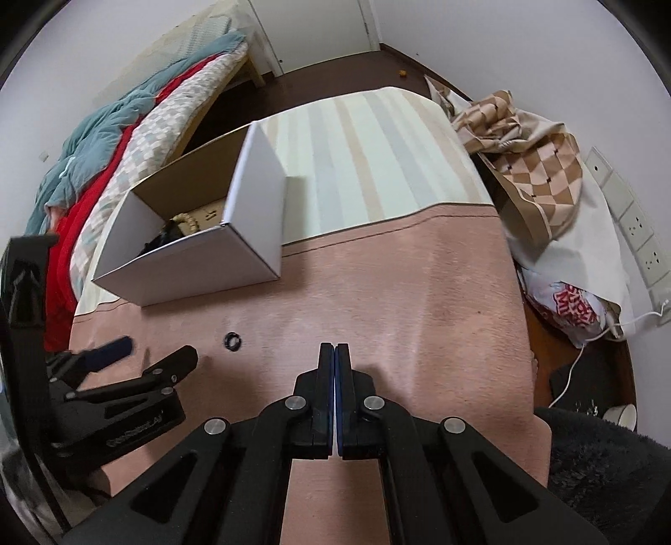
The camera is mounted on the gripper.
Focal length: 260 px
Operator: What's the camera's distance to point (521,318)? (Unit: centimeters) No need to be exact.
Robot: 14 cm or so.
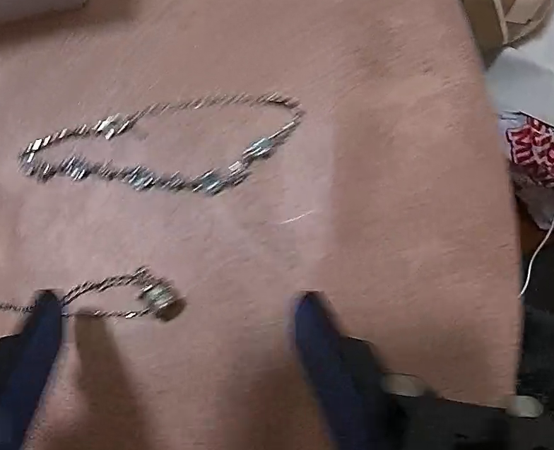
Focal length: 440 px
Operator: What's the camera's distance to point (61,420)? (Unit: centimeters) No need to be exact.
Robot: 12 cm or so.
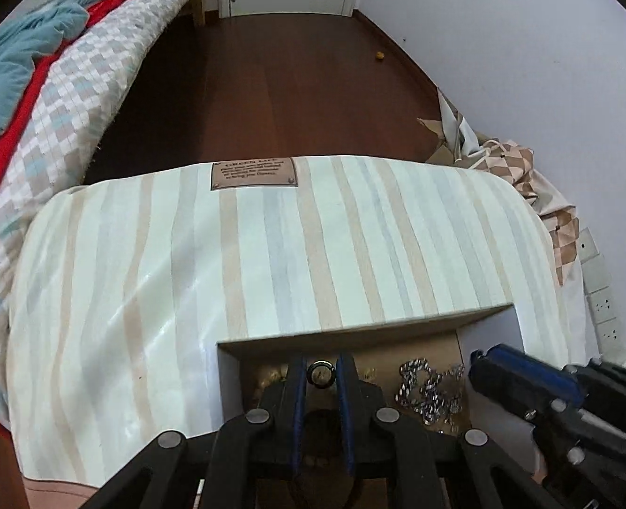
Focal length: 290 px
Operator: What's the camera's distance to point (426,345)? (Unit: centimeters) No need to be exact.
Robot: 20 cm or so.
